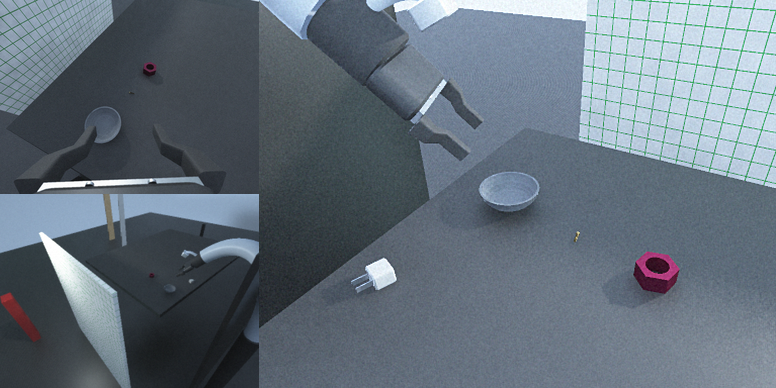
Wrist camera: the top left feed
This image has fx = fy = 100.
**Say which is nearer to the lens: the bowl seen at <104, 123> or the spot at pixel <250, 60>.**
The bowl seen at <104, 123>

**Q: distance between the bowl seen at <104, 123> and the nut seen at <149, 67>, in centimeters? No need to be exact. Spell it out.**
Twenty-three centimetres

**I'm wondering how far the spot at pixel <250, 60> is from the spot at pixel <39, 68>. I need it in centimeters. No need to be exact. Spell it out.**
Ninety-two centimetres

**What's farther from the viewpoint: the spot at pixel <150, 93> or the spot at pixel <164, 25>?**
The spot at pixel <164, 25>

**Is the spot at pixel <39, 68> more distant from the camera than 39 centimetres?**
Yes

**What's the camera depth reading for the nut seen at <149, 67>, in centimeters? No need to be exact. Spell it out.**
Thirty-two centimetres

